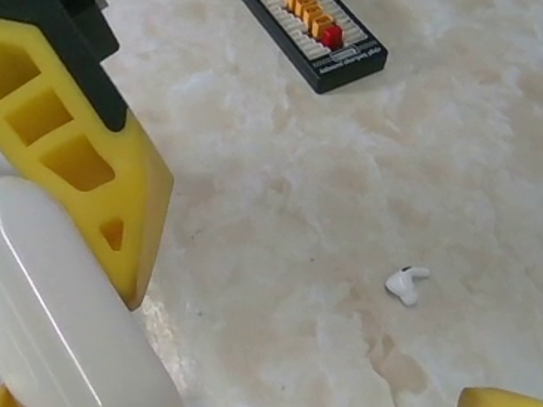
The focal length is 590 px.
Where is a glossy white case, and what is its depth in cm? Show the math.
Location: (70, 355)
Endpoints: (1, 377), (125, 304)
Span in pixels = sqrt((125 - 1)**2 + (377 - 304)**2) = 144 px
Real span ~ 2.1 cm
Depth = focal length * real span / span in pixels = 590 * 2.1 / 144 = 8.6 cm
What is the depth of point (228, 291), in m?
0.381
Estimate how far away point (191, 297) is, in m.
0.379
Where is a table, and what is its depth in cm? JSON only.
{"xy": [479, 58], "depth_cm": 50.0}
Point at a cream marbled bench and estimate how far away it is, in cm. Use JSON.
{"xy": [479, 118], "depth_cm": 46.4}
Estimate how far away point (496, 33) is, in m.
0.518
